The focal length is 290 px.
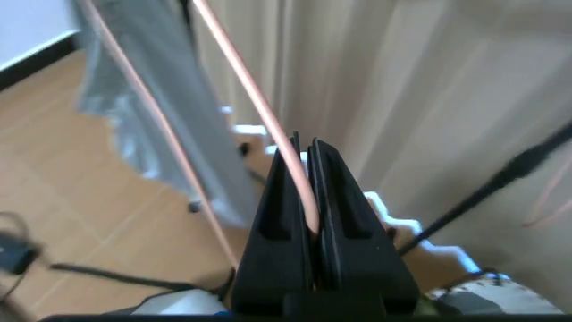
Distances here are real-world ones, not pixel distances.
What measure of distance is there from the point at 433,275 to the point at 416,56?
841 mm

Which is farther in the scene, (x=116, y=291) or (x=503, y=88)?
(x=116, y=291)

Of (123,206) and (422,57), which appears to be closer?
(422,57)

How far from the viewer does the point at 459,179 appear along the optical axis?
893 millimetres

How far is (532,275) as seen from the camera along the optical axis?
103.7cm

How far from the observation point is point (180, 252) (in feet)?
3.46

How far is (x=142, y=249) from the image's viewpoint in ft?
3.43

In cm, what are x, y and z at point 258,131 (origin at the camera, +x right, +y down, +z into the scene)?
(-12.1, -13.5, 131.4)

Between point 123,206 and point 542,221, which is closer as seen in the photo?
point 542,221

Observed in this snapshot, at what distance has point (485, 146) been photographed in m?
0.75

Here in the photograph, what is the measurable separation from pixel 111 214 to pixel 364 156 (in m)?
0.98

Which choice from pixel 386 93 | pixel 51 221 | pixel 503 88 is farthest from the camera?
pixel 51 221

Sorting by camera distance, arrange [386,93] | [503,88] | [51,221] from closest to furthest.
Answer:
[503,88] < [386,93] < [51,221]

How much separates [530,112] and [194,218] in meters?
1.07

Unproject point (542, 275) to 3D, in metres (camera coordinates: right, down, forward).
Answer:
(0.898, 0.403, 1.012)

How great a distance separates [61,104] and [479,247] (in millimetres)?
1894

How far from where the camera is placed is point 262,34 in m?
0.85

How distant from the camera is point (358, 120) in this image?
927 millimetres

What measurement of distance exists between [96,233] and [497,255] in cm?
147.9

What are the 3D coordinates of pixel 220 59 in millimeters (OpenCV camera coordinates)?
(-246, -382, 1092)

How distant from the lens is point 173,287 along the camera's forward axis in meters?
0.99

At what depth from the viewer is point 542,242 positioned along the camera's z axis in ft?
3.00

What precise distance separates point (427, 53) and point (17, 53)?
6.015 feet
